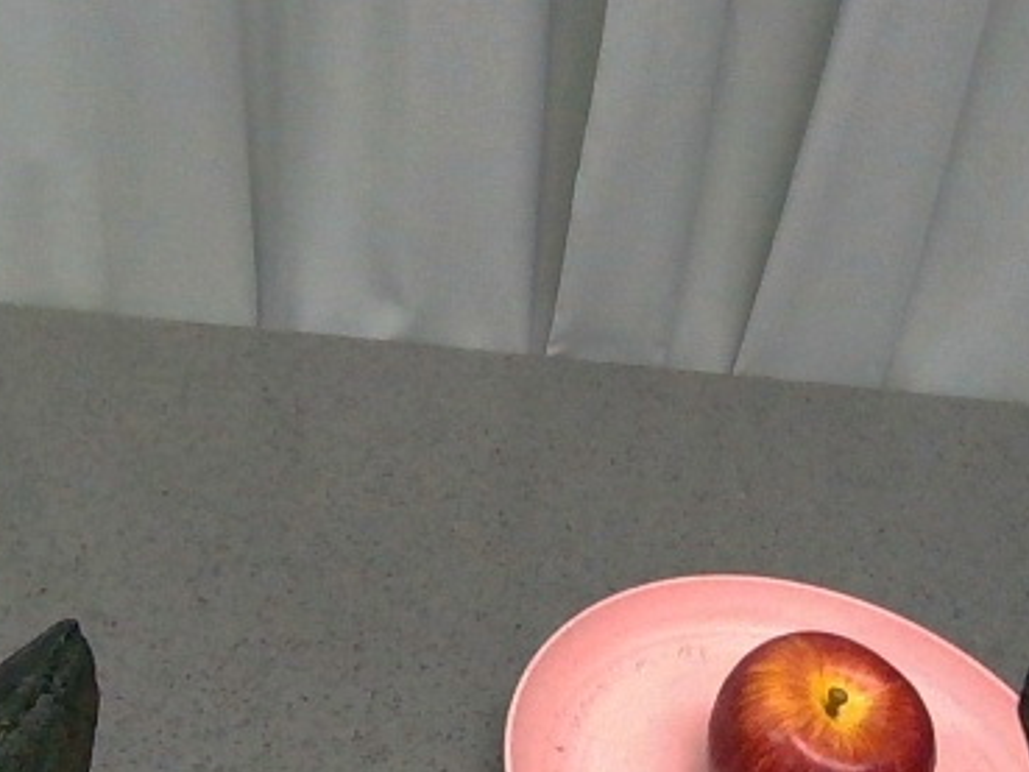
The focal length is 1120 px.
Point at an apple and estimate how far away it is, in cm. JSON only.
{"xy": [824, 751], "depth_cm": 38.2}
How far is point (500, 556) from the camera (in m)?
0.570
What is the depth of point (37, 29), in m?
0.672
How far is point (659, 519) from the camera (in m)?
0.604
